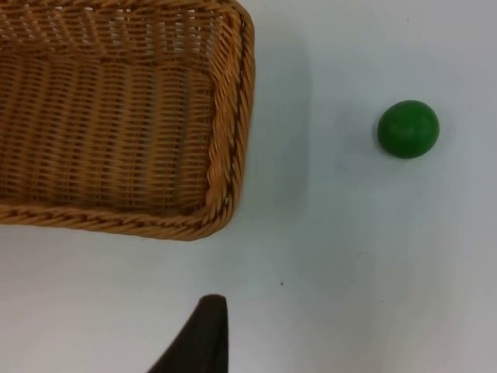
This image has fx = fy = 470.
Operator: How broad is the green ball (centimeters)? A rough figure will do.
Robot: around 4 cm
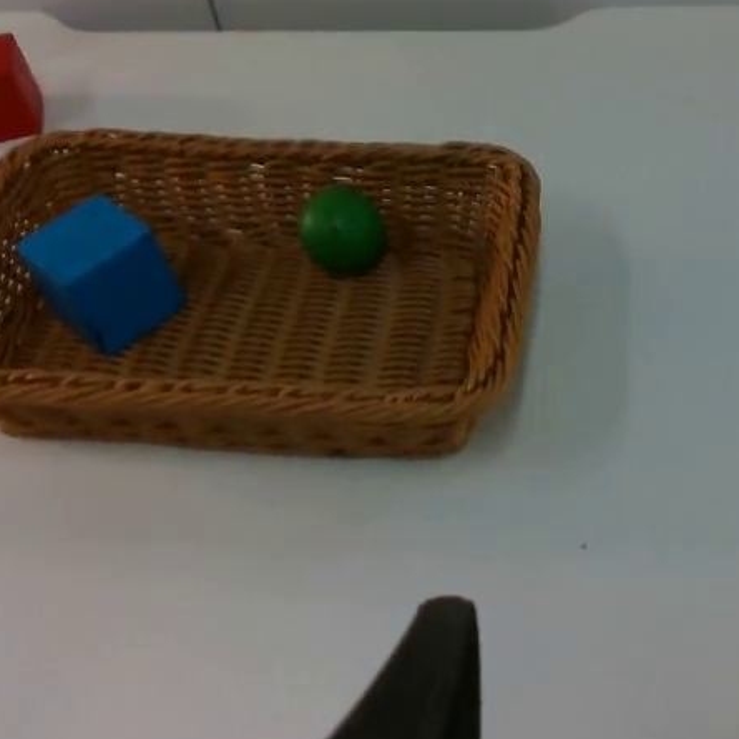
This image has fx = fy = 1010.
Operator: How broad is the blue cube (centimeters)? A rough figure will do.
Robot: around 6 cm
